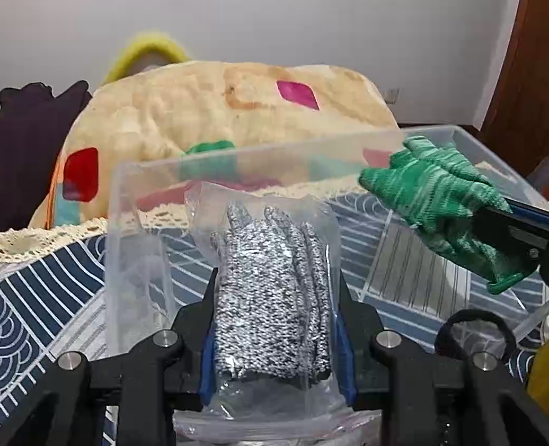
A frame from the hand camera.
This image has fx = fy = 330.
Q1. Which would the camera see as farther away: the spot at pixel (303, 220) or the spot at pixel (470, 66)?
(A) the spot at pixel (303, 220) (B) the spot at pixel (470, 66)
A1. (B) the spot at pixel (470, 66)

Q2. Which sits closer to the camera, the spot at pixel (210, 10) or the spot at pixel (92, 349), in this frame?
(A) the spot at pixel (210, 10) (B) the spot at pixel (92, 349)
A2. (B) the spot at pixel (92, 349)

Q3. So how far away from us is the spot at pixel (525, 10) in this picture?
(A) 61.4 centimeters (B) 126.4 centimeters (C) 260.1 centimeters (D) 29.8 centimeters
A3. (B) 126.4 centimeters

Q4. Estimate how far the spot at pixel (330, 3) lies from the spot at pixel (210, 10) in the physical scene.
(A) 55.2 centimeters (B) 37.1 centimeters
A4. (A) 55.2 centimeters

